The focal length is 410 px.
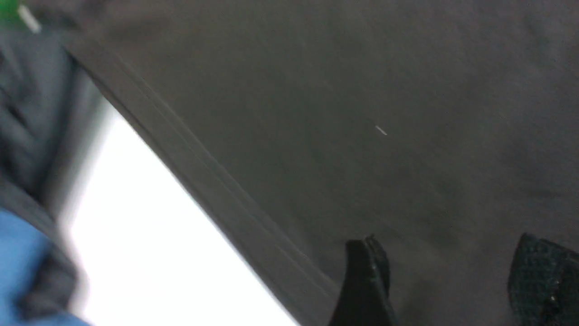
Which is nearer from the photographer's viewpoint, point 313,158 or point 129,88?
point 313,158

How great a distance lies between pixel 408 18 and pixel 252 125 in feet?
0.338

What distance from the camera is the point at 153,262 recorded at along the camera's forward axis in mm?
263

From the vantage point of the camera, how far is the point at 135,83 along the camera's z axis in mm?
277

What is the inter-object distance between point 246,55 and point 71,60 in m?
0.139

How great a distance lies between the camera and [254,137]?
240 millimetres

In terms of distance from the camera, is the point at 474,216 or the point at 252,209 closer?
the point at 474,216

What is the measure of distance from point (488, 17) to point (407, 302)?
0.471 feet

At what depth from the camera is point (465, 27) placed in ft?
0.665

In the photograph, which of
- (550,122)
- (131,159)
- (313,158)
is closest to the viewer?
(550,122)

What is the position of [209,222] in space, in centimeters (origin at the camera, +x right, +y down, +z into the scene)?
(-5.0, 3.4, 24.9)

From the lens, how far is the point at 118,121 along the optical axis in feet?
0.936

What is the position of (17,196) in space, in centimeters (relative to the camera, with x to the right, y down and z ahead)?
(-18.9, 2.0, 28.5)

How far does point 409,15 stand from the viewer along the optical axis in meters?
0.214

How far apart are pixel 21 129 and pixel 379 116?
0.249 m

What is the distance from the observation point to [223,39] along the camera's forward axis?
0.255 metres

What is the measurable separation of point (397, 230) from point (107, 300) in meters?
0.200

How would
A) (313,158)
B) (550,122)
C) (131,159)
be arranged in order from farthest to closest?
(131,159)
(313,158)
(550,122)

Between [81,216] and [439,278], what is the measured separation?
0.791ft

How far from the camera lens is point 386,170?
0.210 meters

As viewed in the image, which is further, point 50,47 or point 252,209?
point 50,47

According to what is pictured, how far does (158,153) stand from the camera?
0.877ft

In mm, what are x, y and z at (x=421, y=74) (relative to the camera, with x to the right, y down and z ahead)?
(66, -48, 208)
